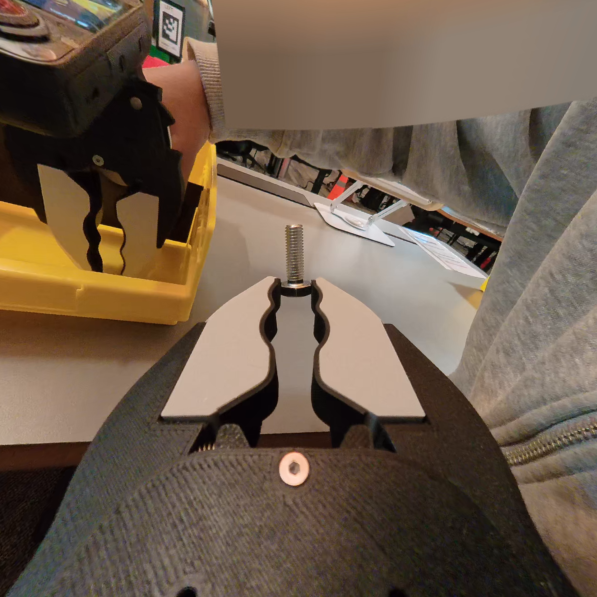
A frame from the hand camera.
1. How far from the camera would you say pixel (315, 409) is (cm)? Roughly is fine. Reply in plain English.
The depth is 8 centimetres.
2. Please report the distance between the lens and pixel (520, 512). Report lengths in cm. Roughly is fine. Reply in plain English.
I'd estimate 5 centimetres.
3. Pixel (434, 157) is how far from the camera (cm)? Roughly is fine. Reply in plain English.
26 centimetres.
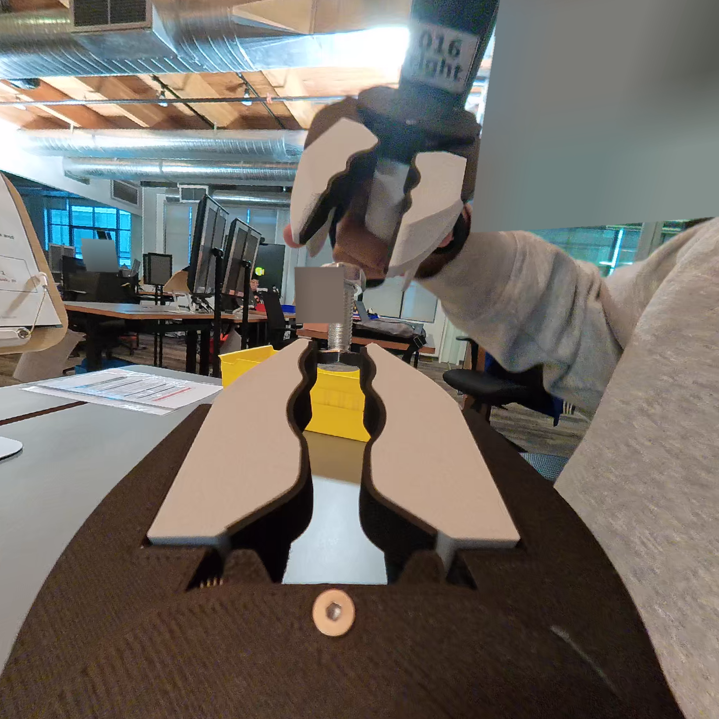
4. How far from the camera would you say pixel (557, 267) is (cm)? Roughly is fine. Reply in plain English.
The depth is 32 centimetres.
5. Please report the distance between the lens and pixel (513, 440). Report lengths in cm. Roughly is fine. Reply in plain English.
I'd estimate 294 centimetres.
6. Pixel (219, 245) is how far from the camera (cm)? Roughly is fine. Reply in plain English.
130 centimetres.
